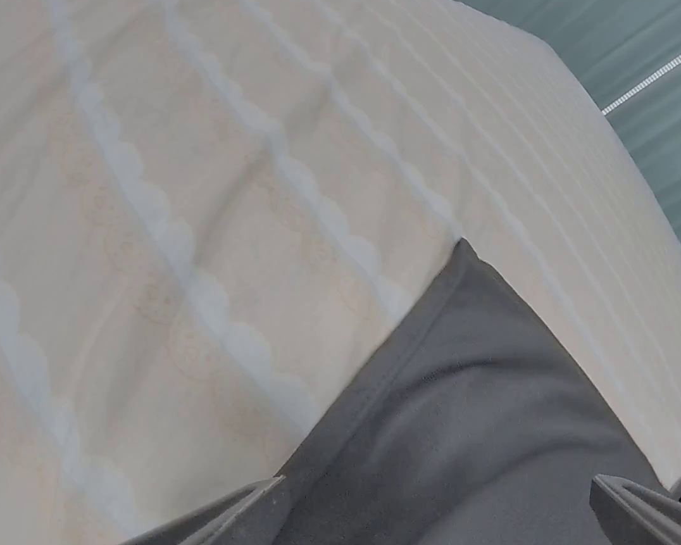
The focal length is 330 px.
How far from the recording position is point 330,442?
0.13 meters

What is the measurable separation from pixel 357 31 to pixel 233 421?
35.0cm

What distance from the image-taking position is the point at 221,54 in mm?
212

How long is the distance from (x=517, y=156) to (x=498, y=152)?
0.04m

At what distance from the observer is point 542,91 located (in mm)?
540

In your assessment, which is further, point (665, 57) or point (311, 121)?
point (665, 57)

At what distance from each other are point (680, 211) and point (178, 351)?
1.71 meters

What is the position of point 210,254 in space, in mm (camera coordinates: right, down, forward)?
(-59, -9, 153)

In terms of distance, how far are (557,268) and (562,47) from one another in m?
1.42

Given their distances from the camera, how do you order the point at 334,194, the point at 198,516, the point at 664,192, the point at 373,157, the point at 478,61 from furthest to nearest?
the point at 664,192, the point at 478,61, the point at 373,157, the point at 334,194, the point at 198,516

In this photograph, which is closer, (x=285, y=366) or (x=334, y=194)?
(x=285, y=366)

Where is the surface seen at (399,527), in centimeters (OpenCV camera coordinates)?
(1.9, 11.1, 11.8)

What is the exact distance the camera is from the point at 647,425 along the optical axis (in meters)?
0.23

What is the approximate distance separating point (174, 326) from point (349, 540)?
11.2 centimetres

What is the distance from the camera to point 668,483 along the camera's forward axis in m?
0.21

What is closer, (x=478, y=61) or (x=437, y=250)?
(x=437, y=250)

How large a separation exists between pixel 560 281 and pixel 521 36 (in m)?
0.88

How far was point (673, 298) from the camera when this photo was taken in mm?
452

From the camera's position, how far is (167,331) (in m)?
0.13

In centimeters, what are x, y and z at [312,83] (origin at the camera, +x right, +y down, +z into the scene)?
(-2.6, -13.8, 23.5)

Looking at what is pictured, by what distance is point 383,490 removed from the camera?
0.403 feet

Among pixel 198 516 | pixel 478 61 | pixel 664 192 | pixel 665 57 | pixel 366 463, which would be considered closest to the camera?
pixel 198 516

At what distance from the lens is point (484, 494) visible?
5.43 inches
